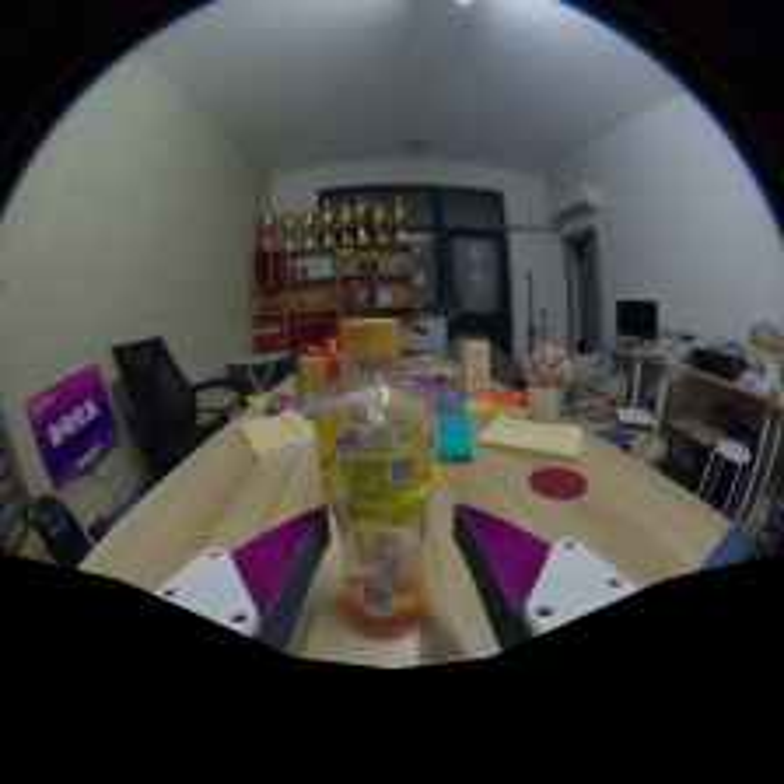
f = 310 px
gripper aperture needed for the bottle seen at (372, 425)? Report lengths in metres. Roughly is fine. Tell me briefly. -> Somewhere near 0.06 m.
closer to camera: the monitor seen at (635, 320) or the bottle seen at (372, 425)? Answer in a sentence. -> The bottle is closest.
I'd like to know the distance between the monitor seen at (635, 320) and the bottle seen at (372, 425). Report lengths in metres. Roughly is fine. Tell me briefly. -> Close to 3.14 m.
